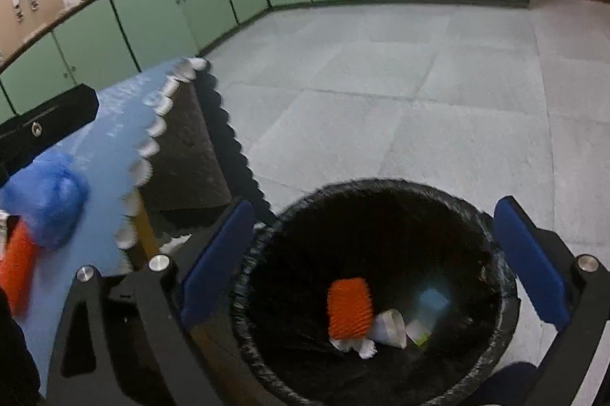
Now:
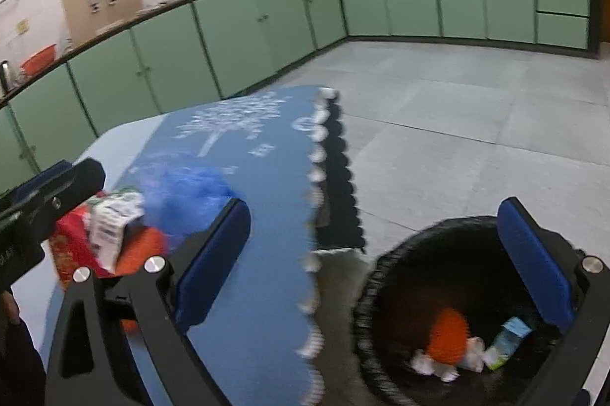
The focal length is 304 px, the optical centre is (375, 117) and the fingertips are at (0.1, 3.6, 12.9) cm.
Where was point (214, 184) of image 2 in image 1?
[50, 166]
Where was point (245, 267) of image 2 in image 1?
[76, 249]
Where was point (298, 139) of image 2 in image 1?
[146, 114]
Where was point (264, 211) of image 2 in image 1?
[101, 192]
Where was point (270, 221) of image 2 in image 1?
[101, 200]
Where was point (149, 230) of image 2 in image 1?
[19, 218]
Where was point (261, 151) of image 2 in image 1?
[114, 131]
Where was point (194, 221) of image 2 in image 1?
[32, 204]
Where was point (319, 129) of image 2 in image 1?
[165, 102]
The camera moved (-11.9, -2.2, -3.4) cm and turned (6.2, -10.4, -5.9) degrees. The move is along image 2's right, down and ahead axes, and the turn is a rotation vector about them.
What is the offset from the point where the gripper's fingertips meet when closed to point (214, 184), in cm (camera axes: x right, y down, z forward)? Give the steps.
In image 1: (50, 166)
Lens distortion: too large to triangulate
Estimated depth ≈ 21.7 cm
Right of the camera ≈ -13.0 cm
Down from the camera ≈ 5.4 cm
From the fingertips = (right, down, depth) - fingertips = (-13.0, 5.4, 21.7) - (0.1, 3.6, 12.9) = (-13.1, 1.8, 8.8) cm
If I closed now, would that point be between the fingertips? no
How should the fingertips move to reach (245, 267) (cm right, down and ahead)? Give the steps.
In image 1: (76, 249)
Lens distortion: too large to triangulate
Estimated depth ≈ 20.1 cm
Right of the camera ≈ -10.1 cm
Down from the camera ≈ 11.7 cm
From the fingertips = (right, down, depth) - fingertips = (-10.1, 11.7, 20.1) - (0.1, 3.6, 12.9) = (-10.2, 8.1, 7.2) cm
If I closed now, would that point be between the fingertips? no
